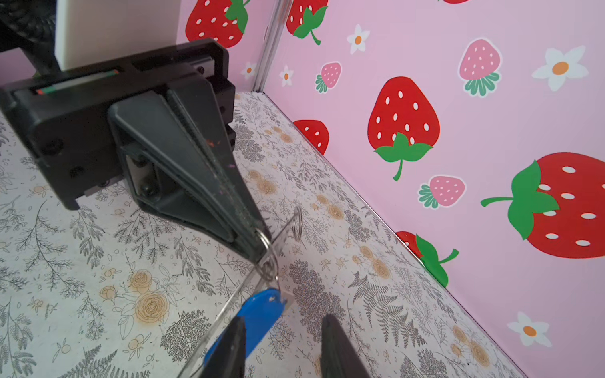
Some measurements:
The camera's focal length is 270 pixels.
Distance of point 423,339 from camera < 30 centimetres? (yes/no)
No.

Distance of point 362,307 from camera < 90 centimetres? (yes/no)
Yes.

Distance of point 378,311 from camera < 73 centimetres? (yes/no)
Yes.

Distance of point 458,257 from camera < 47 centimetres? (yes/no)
No.

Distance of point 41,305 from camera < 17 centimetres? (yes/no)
No.

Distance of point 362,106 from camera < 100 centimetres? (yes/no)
Yes.

